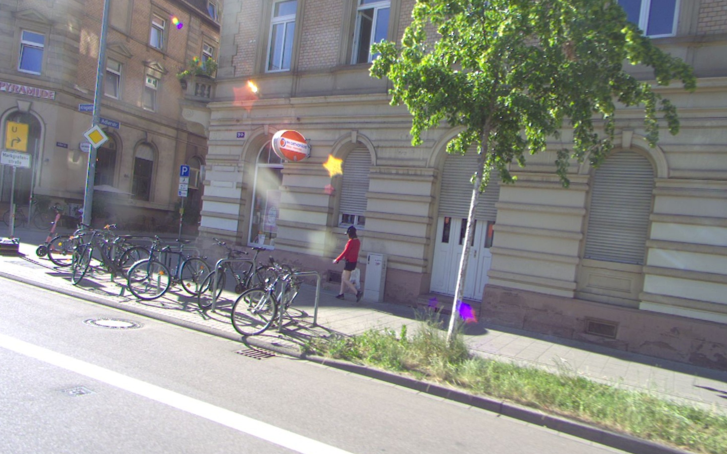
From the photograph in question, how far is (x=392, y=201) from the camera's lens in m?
11.2

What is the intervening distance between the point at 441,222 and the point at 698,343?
17.5 feet

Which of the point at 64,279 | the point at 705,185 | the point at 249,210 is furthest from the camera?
the point at 249,210

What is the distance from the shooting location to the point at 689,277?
7.89 meters

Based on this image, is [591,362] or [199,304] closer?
[591,362]

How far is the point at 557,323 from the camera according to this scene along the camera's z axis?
8.89m

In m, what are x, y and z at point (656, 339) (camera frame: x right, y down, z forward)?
(4.95, 1.82, 8.02)

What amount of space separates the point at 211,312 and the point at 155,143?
23839 millimetres

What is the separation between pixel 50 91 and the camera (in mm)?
23612

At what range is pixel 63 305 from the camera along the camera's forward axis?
758 cm

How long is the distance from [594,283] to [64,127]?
2468 cm

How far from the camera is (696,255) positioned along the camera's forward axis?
792 centimetres

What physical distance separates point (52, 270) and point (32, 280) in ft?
4.34

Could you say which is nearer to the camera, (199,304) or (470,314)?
(199,304)

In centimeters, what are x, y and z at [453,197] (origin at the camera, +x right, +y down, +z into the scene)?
(200, -61, 1074)

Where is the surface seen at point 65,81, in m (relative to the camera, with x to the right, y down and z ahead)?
(-14.14, -6.61, 23.97)

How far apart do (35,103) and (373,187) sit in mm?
20091

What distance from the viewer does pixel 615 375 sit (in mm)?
6720

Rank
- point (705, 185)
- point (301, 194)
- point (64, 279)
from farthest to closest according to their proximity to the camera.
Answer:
point (301, 194) > point (64, 279) > point (705, 185)

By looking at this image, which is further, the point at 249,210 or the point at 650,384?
the point at 249,210

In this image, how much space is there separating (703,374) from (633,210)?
2924 millimetres

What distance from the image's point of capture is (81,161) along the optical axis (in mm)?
25178

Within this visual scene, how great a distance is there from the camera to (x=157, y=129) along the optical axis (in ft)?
95.5
